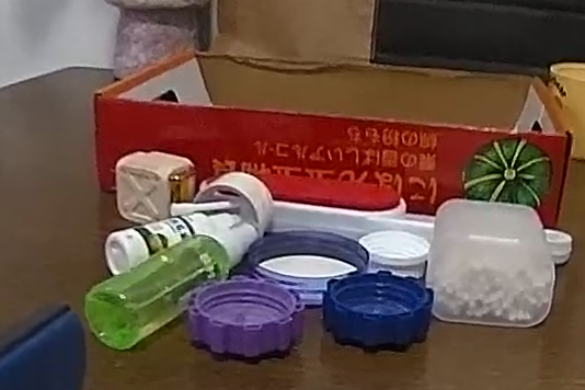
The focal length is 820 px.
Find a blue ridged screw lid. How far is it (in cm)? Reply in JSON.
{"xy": [377, 309], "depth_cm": 37.1}
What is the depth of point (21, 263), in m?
0.439
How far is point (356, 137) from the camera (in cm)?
53.0
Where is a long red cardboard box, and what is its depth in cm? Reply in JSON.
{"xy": [331, 148], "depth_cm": 53.4}
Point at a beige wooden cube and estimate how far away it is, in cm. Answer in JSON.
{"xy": [152, 188], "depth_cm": 49.9}
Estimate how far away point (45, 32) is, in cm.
109.5
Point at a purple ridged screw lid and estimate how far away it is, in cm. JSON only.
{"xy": [245, 318], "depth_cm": 35.8}
